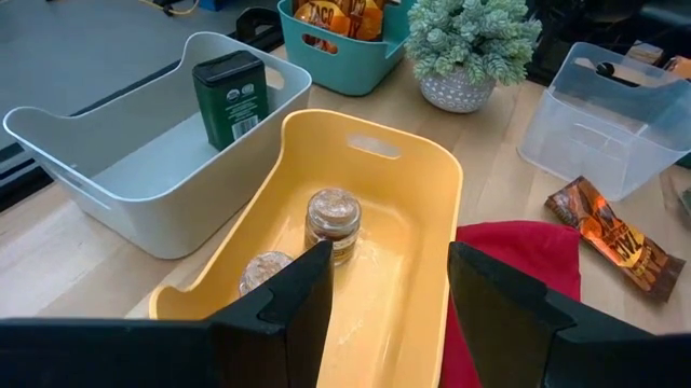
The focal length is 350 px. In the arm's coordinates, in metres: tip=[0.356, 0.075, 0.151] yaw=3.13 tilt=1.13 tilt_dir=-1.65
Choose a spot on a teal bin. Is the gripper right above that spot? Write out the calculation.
Teal bin: at (366, 59)
Spot straight below the gripper: below the image
Offset right in the image: about 0.020 m
Offset up in the image: about 0.327 m
Image right, in the arm's axes = (cos(yaw), sin(yaw)) = (cos(3.13), sin(3.13)) = (-1.000, 0.012)
Image up, in the arm's axes = (-sin(yaw), cos(yaw)) = (-0.012, -1.000)
Move = offset right * image right + offset up * image up = 0.020 * (-1.000, 0.012) + 0.327 * (-0.012, -1.000) = (-0.024, -0.327) m
Target = tip + move = (0.356, 0.075) + (-0.024, -0.327) = (0.332, -0.252) m
Length of the move = sqrt((-0.024)^2 + (-0.327)^2) = 0.328 m
Lined up (within 0.02 m)? 0.328 >= 0.02, so no
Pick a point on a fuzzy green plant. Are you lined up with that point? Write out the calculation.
Fuzzy green plant: at (469, 39)
Spot straight below the gripper: below the image
Offset right in the image: about 0.121 m
Offset up in the image: about 0.310 m
Image right, in the arm's axes = (cos(yaw), sin(yaw)) = (cos(3.13), sin(3.13)) = (-1.000, 0.012)
Image up, in the arm's axes = (-sin(yaw), cos(yaw)) = (-0.012, -1.000)
Move = offset right * image right + offset up * image up = 0.121 * (-1.000, 0.012) + 0.310 * (-0.012, -1.000) = (-0.125, -0.309) m
Target = tip + move = (0.356, 0.075) + (-0.125, -0.309) = (0.231, -0.234) m
Length of the move = sqrt((-0.125)^2 + (-0.309)^2) = 0.333 m
Lined up (within 0.02 m)? 0.333 >= 0.02, so no
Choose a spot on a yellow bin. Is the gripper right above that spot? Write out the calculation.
Yellow bin: at (432, 194)
Spot straight below the gripper: below the image
Offset right in the image: about 0.071 m
Offset up in the image: about 0.139 m
Image right, in the arm's axes = (cos(yaw), sin(yaw)) = (cos(3.13), sin(3.13)) = (-1.000, 0.012)
Image up, in the arm's axes = (-sin(yaw), cos(yaw)) = (-0.012, -1.000)
Move = offset right * image right + offset up * image up = 0.071 * (-1.000, 0.012) + 0.139 * (-0.012, -1.000) = (-0.073, -0.138) m
Target = tip + move = (0.356, 0.075) + (-0.073, -0.138) = (0.283, -0.063) m
Length of the move = sqrt((-0.073)^2 + (-0.138)^2) = 0.156 m
Lined up (within 0.02 m)? 0.156 >= 0.02, so no
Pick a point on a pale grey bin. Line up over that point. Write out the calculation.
Pale grey bin: at (108, 162)
Spot straight below the gripper: below the image
Offset right in the image: about -0.211 m
Offset up in the image: about 0.179 m
Image right, in the arm's axes = (cos(yaw), sin(yaw)) = (cos(3.13), sin(3.13)) = (-1.000, 0.012)
Image up, in the arm's axes = (-sin(yaw), cos(yaw)) = (-0.012, -1.000)
Move = offset right * image right + offset up * image up = -0.211 * (-1.000, 0.012) + 0.179 * (-0.012, -1.000) = (0.209, -0.182) m
Target = tip + move = (0.356, 0.075) + (0.209, -0.182) = (0.565, -0.107) m
Length of the move = sqrt(0.209^2 + (-0.182)^2) = 0.277 m
Lined up to begin with (within 0.02 m)? 0.277 >= 0.02, so no
